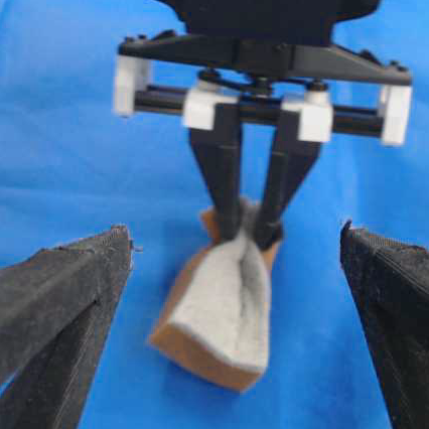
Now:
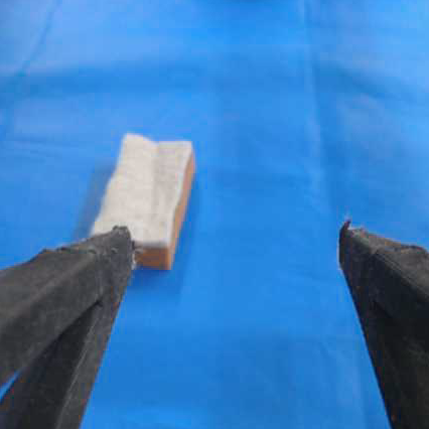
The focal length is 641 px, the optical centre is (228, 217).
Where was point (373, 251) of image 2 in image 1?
on the gripper
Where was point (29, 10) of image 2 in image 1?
out of view
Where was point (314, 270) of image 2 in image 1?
[356, 385]
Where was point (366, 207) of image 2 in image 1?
hidden
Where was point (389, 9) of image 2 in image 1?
out of view
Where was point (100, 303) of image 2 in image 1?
on the gripper
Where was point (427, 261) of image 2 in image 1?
on the gripper
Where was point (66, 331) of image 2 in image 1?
on the gripper
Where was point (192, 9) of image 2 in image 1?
out of view
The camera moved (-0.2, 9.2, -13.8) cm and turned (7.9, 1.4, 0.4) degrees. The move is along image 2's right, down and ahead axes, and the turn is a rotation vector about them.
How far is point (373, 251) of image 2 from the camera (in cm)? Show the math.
Match in image 1: it moves with the camera, so can't triangulate
Estimated depth ≈ 13.8 cm
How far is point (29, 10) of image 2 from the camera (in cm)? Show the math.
Match in image 1: out of view, so can't triangulate
Estimated depth ≈ 63.9 cm
